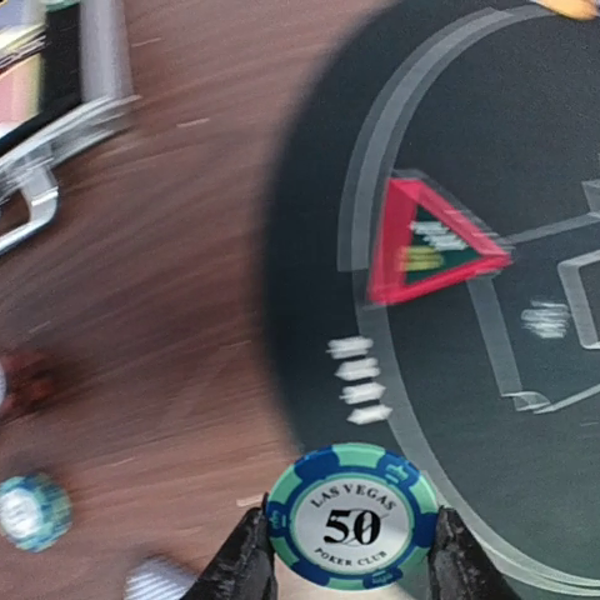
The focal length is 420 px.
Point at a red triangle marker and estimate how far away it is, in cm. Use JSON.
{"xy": [431, 246], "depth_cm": 19.4}
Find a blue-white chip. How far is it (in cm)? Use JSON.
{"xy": [351, 509], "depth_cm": 8.7}
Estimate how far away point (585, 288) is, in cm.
19.3
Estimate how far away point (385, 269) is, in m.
0.194
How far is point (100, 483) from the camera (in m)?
0.186
